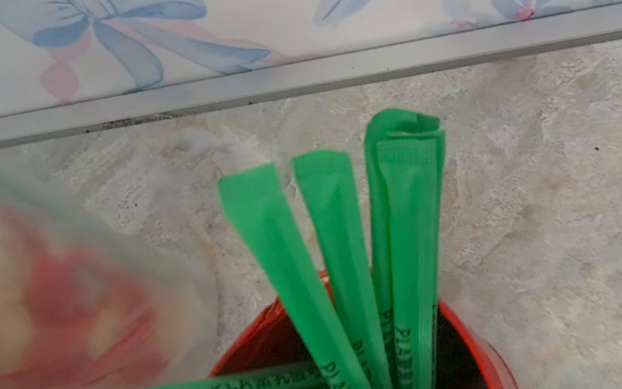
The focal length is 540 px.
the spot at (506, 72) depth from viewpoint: 35 centimetres
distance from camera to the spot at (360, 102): 39 centimetres
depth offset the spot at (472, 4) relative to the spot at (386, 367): 20 centimetres
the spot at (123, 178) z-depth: 45 centimetres
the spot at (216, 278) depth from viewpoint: 39 centimetres
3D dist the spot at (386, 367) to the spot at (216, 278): 24 centimetres
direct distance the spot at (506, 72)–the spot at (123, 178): 29 centimetres
